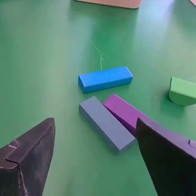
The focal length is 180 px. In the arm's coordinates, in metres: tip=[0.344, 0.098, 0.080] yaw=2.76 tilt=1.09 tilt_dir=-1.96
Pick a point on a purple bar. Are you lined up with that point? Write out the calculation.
Purple bar: pixel (126, 112)
Spot straight below the gripper: (91, 176)
Error right in the image ~ 0.043 m
Error up in the image ~ 0.069 m
Image right, in the arm's axes = (cos(yaw), sin(yaw)) = (cos(2.76), sin(2.76)) = (-0.928, 0.372)
Image up, in the arm's axes = (-sin(yaw), cos(yaw)) = (-0.372, -0.928)
Move = error right * image right + error up * image up = 0.043 * (-0.928, 0.372) + 0.069 * (-0.372, -0.928) = (-0.066, -0.048) m
New position = tip + move = (0.344, 0.098) + (-0.066, -0.048) = (0.278, 0.050) m
Distance to move = sqrt((-0.066)**2 + (-0.048)**2) = 0.082 m
Lined up (within 0.02 m)? 0.082 >= 0.02, so no
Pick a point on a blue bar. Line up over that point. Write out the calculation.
Blue bar: pixel (106, 79)
Spot straight below the gripper: (91, 176)
Error right in the image ~ 0.023 m
Error up in the image ~ 0.127 m
Image right, in the arm's axes = (cos(yaw), sin(yaw)) = (cos(2.76), sin(2.76)) = (-0.928, 0.372)
Image up, in the arm's axes = (-sin(yaw), cos(yaw)) = (-0.372, -0.928)
Move = error right * image right + error up * image up = 0.023 * (-0.928, 0.372) + 0.127 * (-0.372, -0.928) = (-0.069, -0.109) m
New position = tip + move = (0.344, 0.098) + (-0.069, -0.109) = (0.275, -0.011) m
Distance to move = sqrt((-0.069)**2 + (-0.109)**2) = 0.129 m
Already lined up (within 0.02 m)? 0.129 >= 0.02, so no
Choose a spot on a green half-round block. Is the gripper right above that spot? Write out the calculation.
Green half-round block: pixel (184, 90)
Spot straight below the gripper: (91, 176)
Error right in the image ~ 0.125 m
Error up in the image ~ 0.104 m
Image right, in the arm's axes = (cos(yaw), sin(yaw)) = (cos(2.76), sin(2.76)) = (-0.928, 0.372)
Image up, in the arm's axes = (-sin(yaw), cos(yaw)) = (-0.372, -0.928)
Move = error right * image right + error up * image up = 0.125 * (-0.928, 0.372) + 0.104 * (-0.372, -0.928) = (-0.155, -0.050) m
New position = tip + move = (0.344, 0.098) + (-0.155, -0.050) = (0.189, 0.048) m
Distance to move = sqrt((-0.155)**2 + (-0.050)**2) = 0.163 m
Lined up (within 0.02 m)? 0.163 >= 0.02, so no
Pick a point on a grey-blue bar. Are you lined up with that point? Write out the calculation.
Grey-blue bar: pixel (106, 123)
Spot straight below the gripper: (91, 176)
Error right in the image ~ 0.018 m
Error up in the image ~ 0.054 m
Image right, in the arm's axes = (cos(yaw), sin(yaw)) = (cos(2.76), sin(2.76)) = (-0.928, 0.372)
Image up, in the arm's axes = (-sin(yaw), cos(yaw)) = (-0.372, -0.928)
Move = error right * image right + error up * image up = 0.018 * (-0.928, 0.372) + 0.054 * (-0.372, -0.928) = (-0.037, -0.043) m
New position = tip + move = (0.344, 0.098) + (-0.037, -0.043) = (0.307, 0.055) m
Distance to move = sqrt((-0.037)**2 + (-0.043)**2) = 0.057 m
Lined up (within 0.02 m)? 0.057 >= 0.02, so no
